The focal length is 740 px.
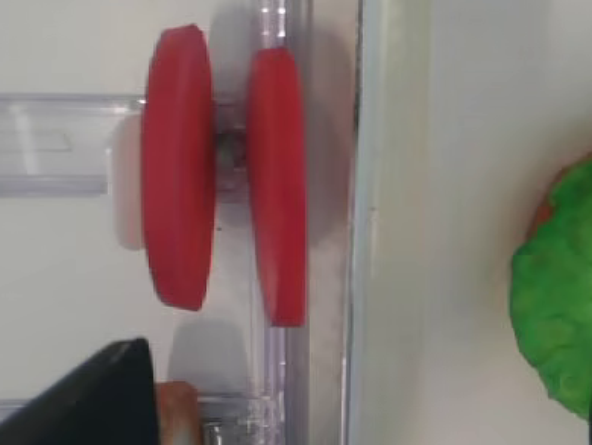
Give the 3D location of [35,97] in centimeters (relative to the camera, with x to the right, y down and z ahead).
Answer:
(-8.6, -4.1, 25.7)

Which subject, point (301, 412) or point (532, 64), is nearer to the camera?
point (532, 64)

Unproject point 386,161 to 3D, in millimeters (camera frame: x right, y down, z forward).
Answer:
(32, -21, 260)

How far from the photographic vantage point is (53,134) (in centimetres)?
26.1

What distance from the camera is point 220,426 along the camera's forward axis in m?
0.292

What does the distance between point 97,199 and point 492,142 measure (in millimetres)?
140

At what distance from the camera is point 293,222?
181mm

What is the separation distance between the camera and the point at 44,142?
262mm

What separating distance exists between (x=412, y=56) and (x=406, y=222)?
59 mm

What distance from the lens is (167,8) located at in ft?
0.807

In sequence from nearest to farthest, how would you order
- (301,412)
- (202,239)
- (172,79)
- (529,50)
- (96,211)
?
1. (172,79)
2. (202,239)
3. (529,50)
4. (96,211)
5. (301,412)

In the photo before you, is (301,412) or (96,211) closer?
(96,211)

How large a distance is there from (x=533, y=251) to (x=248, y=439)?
13.2 centimetres

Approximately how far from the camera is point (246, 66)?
9.89 inches

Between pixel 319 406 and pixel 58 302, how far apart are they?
104mm

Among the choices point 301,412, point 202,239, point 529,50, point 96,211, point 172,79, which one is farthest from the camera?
point 301,412

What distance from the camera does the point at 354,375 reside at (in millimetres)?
287

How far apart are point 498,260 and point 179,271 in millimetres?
134

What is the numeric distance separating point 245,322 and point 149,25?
11.1 centimetres

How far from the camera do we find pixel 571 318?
0.836 feet

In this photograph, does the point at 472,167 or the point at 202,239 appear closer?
the point at 202,239

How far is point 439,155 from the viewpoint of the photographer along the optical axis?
0.849ft

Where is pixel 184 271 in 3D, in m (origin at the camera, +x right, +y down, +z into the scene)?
(-0.027, 0.012, 0.188)
